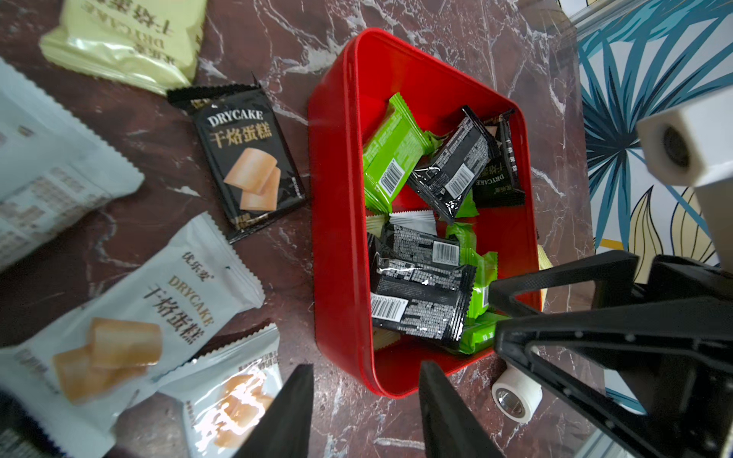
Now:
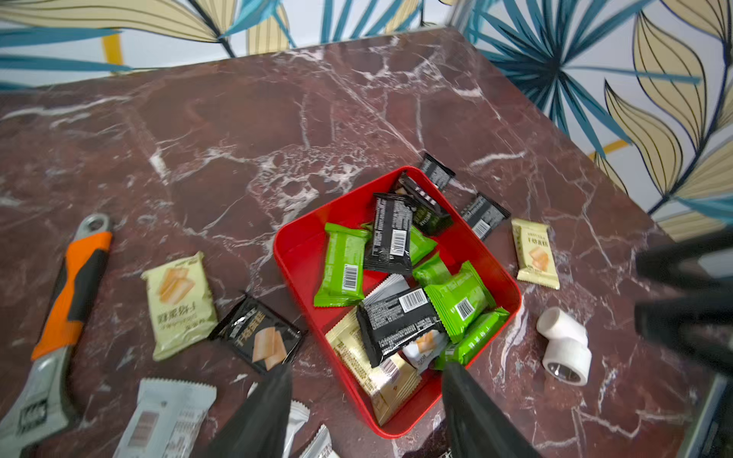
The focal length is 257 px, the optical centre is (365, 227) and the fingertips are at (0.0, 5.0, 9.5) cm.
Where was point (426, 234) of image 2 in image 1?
[475, 196]
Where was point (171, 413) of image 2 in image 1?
[36, 157]
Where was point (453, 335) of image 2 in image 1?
[468, 316]
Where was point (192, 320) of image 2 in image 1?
[153, 47]
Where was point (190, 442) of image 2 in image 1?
[52, 227]
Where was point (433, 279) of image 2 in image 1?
[465, 245]
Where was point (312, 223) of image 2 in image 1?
[381, 77]
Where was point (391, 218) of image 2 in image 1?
[468, 149]
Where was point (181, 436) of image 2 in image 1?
[38, 207]
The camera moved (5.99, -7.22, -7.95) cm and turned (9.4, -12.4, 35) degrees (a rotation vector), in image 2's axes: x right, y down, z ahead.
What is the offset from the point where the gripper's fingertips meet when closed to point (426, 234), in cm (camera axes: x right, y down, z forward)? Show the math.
Match in image 1: (475, 196)
Lens distortion: small
Without the rotation = (475, 196) rotated by (-9.4, 12.4, -35) degrees = (511, 155)
Parallax in x = 511 - 426 = 85 px
Pixels from centre = 511 - 365 = 146 px
Depth = (focal length * move right - pixels from centre * move ahead) / parallax = (257 * 5.99 - 146 * (-7.95)) / 85 = (1539.43 - (-1160.7)) / 85 = 2700.13 / 85 = 31.8 cm
Right of the camera: about 7.6 cm
Down from the camera: about 0.7 cm
Offset = (right, down, depth) - fingertips = (7.6, 0.7, 31.8) - (0.0, 5.0, 9.5) = (7.6, -4.3, 22.3) cm
Between the fingers? no
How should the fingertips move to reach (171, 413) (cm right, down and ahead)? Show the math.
Match in image 1: (36, 157)
Lens distortion: small, but non-square pixels can throw off triangulation
Depth by eye: about 19.5 cm
Right of the camera: about -14.7 cm
Down from the camera: about 13.2 cm
Offset = (right, down, depth) - fingertips = (-14.7, 13.2, 19.5) - (0.0, 5.0, 9.5) = (-14.7, 8.2, 10.0) cm
Between the fingers? no
